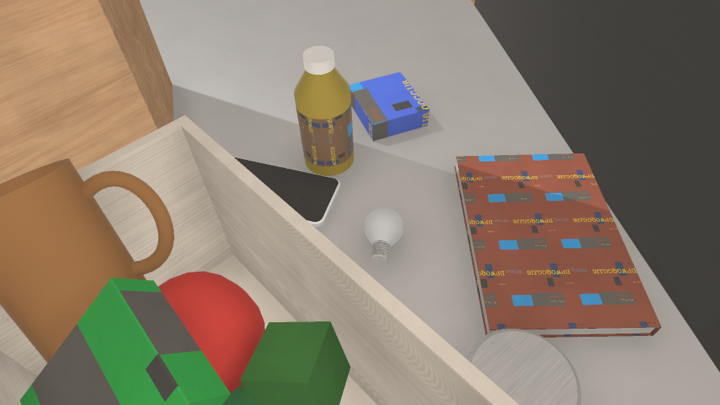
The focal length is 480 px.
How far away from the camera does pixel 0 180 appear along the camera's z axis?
0.413m

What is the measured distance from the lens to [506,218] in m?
0.479

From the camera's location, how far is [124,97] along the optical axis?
0.459 meters

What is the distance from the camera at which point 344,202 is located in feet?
1.710

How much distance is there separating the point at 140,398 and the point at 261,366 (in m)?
0.067

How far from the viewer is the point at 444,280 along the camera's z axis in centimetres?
45.4

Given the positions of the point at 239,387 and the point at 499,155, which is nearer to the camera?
the point at 239,387

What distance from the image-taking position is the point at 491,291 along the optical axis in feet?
1.396

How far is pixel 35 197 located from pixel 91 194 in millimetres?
34

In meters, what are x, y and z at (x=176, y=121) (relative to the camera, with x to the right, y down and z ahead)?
(-0.136, -0.060, 0.352)

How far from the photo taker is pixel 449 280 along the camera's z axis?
45.4cm

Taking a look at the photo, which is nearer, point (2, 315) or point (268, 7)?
point (2, 315)

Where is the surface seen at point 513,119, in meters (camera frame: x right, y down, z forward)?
(0.194, -0.105, 0.603)

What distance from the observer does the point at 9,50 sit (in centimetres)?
36.9

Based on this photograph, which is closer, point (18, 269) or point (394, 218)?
point (18, 269)

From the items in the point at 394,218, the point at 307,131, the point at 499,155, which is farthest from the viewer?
the point at 499,155

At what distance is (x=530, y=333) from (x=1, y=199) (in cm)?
36.6

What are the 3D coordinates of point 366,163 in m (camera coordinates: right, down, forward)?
(0.008, -0.046, 0.559)

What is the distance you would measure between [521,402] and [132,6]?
552 millimetres

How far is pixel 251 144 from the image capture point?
0.587m

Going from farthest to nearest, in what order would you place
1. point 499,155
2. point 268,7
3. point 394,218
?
point 268,7
point 499,155
point 394,218

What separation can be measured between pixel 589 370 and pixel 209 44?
2.184 feet

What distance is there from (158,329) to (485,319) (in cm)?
28.6
